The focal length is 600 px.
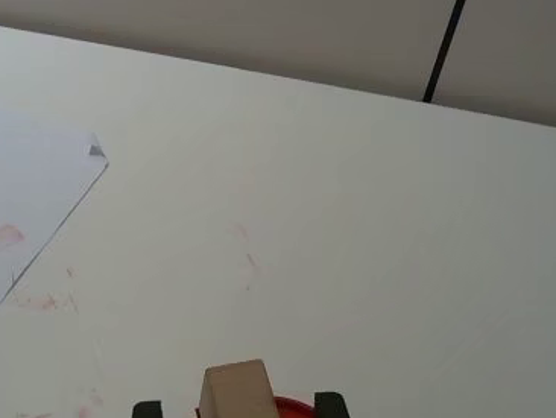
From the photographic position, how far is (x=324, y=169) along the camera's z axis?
30.3 centimetres

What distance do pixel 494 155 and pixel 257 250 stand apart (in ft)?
0.458

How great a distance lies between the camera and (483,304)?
25.3 centimetres

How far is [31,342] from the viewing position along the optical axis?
0.217 metres

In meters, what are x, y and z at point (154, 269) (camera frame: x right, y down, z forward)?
(-0.052, 0.026, 0.249)

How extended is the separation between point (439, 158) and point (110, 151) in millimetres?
167

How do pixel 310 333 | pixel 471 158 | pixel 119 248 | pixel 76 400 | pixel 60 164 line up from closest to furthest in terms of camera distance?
1. pixel 76 400
2. pixel 310 333
3. pixel 119 248
4. pixel 60 164
5. pixel 471 158

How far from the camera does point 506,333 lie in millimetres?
243

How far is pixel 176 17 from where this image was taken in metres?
0.354

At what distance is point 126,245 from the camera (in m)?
0.257

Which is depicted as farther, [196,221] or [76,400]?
[196,221]

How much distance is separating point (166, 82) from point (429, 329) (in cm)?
20.0

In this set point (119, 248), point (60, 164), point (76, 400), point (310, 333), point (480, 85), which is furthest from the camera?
point (480, 85)

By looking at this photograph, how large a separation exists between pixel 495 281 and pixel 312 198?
3.49 inches

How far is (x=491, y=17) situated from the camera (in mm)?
318

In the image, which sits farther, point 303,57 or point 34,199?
point 303,57

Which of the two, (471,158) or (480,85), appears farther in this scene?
(480,85)

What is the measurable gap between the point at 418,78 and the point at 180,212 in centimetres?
16.2

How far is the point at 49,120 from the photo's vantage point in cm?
31.2

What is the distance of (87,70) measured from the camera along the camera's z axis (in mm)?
344

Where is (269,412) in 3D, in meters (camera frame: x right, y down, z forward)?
(-0.002, 0.056, 0.160)

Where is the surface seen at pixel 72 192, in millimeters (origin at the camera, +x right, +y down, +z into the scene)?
(-97, -8, 277)

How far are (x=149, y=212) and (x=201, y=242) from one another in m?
0.030
